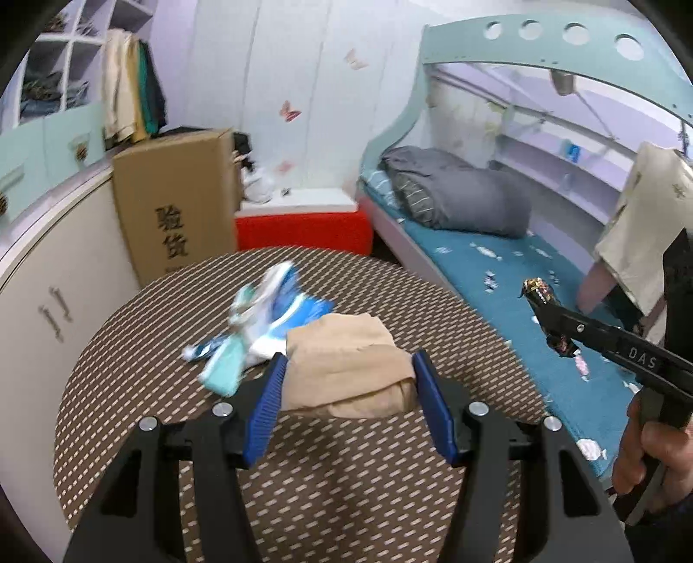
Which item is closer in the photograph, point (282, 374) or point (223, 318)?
point (282, 374)

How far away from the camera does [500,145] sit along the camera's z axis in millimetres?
1694

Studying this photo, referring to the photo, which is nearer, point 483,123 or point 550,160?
point 550,160

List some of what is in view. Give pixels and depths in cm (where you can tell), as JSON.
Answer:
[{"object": "teal cover", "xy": [520, 276]}, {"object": "cardboard box", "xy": [173, 204], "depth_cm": 75.2}, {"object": "brown dotted round table", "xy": [347, 476], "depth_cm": 17.3}, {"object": "red-fronted step", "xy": [303, 228], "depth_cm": 138.0}, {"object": "folded beige cloth wad", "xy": [347, 367], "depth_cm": 10.7}]

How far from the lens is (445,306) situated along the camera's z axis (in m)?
0.355

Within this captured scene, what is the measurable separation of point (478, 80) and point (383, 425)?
2.122 m

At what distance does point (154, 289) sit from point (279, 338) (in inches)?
8.41

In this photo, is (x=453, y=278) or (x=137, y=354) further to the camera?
(x=453, y=278)

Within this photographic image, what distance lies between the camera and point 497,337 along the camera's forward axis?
0.317m

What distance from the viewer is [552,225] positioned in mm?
1433

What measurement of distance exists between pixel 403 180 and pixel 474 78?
1.083m

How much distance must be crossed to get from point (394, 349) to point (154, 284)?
1.161 feet

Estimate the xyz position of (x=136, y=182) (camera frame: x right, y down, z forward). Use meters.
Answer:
(-0.723, -0.366, 0.640)

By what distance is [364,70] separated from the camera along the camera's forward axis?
1177mm

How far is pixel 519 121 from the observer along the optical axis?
1455 millimetres

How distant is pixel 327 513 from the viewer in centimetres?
14.6

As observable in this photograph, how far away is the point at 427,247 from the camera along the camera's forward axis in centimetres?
110.3

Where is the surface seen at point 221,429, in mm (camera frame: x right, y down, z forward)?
(-38, 42, 66)
